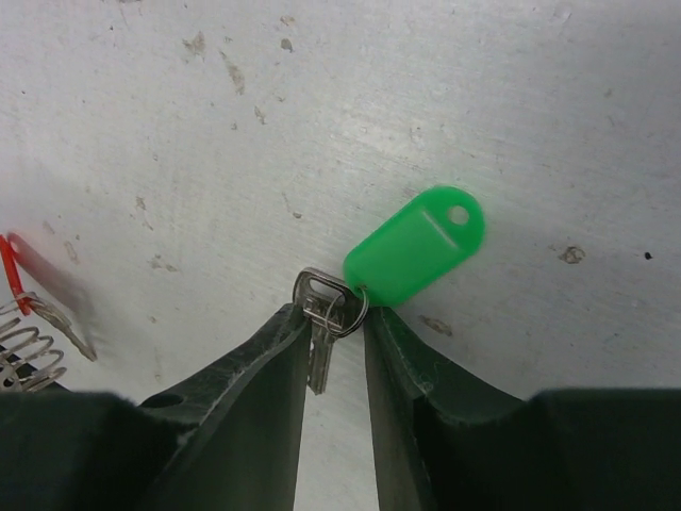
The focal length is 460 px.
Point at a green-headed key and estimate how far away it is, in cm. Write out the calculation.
Location: (429, 238)
Endpoints: (393, 216), (436, 278)
Apparent span = sqrt((436 - 393)^2 + (278 - 216)^2) = 75 px
Actual span: about 2.2 cm
Distance from the camera = focal length * actual span / apparent span = 460 * 2.2 / 75 = 13.5 cm
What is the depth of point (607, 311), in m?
0.12
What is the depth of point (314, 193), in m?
0.14
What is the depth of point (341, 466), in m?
0.19
